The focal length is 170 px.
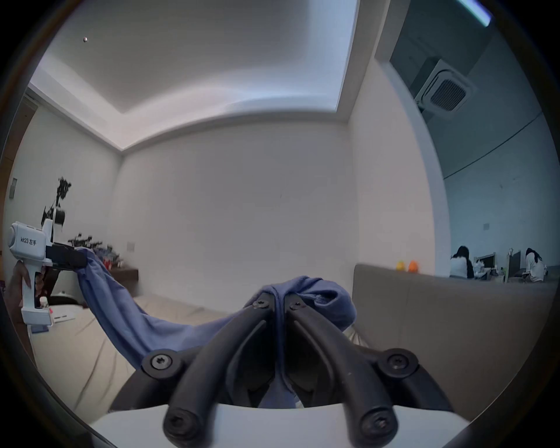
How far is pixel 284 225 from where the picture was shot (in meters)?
1.373

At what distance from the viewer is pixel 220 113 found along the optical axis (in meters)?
1.418

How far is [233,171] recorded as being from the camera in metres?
1.511

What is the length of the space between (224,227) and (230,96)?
1.291 m

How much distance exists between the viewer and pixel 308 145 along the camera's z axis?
4.948 ft

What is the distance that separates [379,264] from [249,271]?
975 millimetres

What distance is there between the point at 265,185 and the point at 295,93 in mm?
946

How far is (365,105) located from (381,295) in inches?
52.49

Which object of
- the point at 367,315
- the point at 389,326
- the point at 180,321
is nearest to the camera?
the point at 389,326

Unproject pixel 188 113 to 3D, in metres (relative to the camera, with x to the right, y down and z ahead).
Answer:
(-1.024, -1.235, 1.389)

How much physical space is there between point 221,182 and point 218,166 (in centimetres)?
19.4

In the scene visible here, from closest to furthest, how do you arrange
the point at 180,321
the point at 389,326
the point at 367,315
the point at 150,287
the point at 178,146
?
the point at 389,326 → the point at 367,315 → the point at 180,321 → the point at 150,287 → the point at 178,146

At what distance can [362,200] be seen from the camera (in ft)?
4.016

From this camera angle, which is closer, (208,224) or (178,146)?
(208,224)

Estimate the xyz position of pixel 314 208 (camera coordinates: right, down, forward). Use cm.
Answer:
(29.3, -13.1, 138.1)

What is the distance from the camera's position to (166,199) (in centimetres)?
151.4

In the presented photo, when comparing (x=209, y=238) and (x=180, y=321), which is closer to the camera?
(x=180, y=321)

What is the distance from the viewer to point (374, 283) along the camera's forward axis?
2.630ft

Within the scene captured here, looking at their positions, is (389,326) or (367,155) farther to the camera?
(367,155)

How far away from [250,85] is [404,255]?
175.4 centimetres

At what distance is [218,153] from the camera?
156.8cm

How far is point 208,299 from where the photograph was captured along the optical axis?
4.233ft

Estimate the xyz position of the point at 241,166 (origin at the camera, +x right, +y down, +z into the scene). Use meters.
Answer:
(-0.376, -0.566, 1.514)
